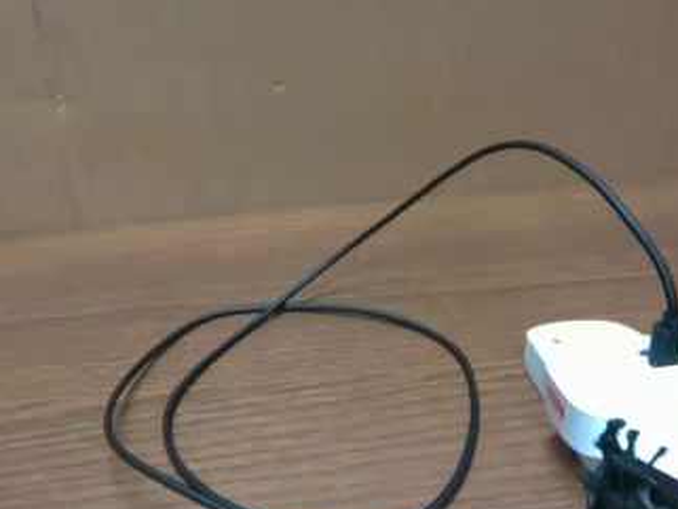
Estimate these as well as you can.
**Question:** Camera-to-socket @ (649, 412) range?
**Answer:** Approx. 12.0 in.

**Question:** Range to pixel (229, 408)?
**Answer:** Approx. 15.3 in.

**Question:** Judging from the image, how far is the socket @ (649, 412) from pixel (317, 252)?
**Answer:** Approx. 11.8 in.

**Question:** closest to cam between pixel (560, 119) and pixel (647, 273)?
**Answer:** Pixel (647, 273).

